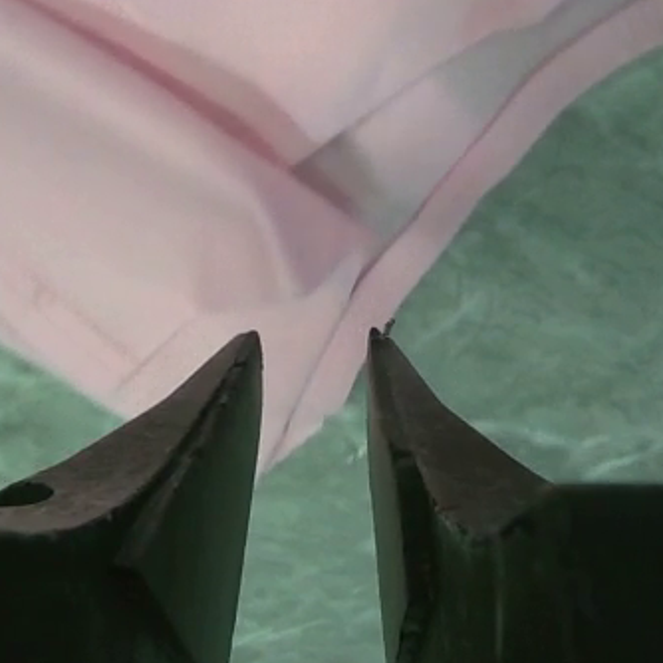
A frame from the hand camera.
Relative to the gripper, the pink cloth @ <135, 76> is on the left.
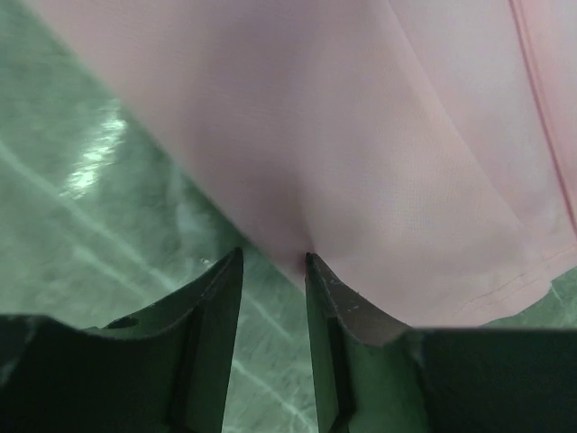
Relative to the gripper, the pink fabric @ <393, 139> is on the right.
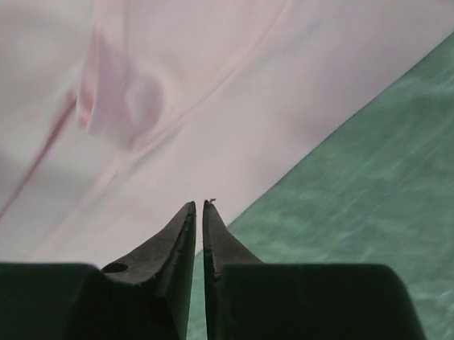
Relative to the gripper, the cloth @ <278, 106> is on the right.
